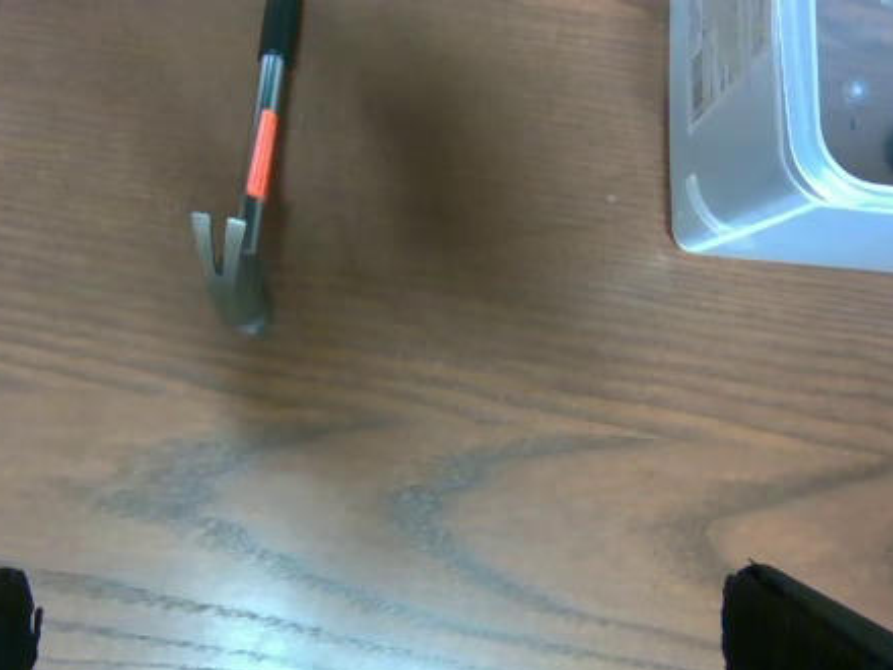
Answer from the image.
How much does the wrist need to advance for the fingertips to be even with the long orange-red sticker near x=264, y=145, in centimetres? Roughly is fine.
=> 18 cm
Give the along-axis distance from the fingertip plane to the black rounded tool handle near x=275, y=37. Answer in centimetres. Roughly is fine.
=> 21 cm
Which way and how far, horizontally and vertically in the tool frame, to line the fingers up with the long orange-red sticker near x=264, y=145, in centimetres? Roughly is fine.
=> 5 cm to the left, 4 cm up
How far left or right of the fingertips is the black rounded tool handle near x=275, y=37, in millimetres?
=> 48 mm to the left
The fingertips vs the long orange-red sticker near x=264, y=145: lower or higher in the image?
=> lower
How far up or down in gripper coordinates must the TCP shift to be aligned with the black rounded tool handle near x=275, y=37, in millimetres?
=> 75 mm up
